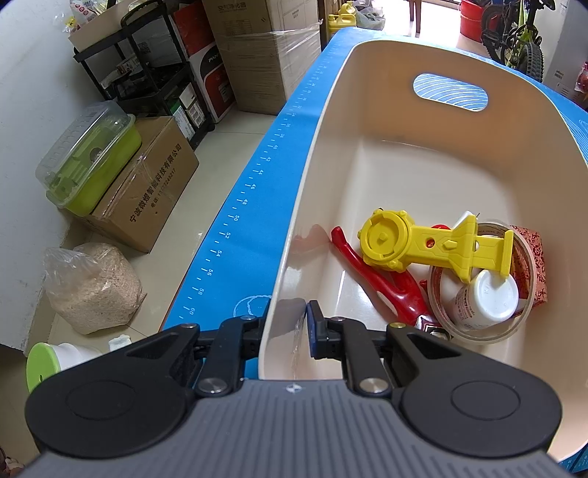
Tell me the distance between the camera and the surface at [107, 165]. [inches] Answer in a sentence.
The depth of the surface at [107, 165] is 22.6 inches.

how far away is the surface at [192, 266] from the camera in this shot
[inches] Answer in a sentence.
The distance from the camera to the surface at [192, 266] is 9.0 inches.

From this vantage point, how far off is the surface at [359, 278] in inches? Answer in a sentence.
The distance from the camera to the surface at [359, 278] comes out to 8.0 inches.

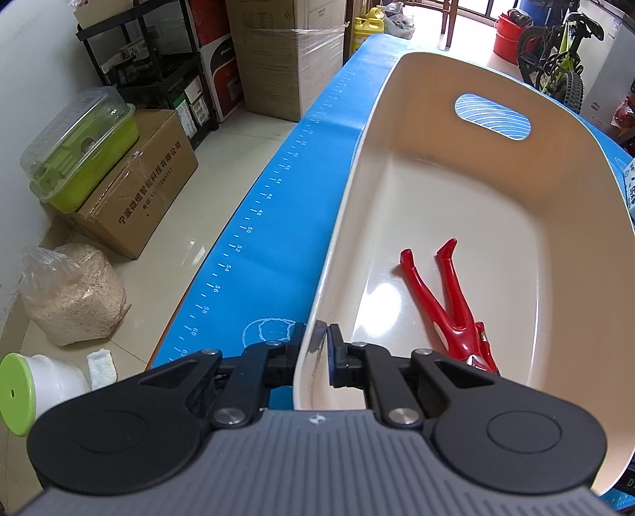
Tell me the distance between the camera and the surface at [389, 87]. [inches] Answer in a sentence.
The depth of the surface at [389, 87] is 6.8 inches.

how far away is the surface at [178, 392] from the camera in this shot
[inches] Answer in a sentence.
The distance from the camera to the surface at [178, 392] is 2.4 inches.

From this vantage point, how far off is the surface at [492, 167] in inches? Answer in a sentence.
The distance from the camera to the surface at [492, 167] comes out to 9.9 inches.

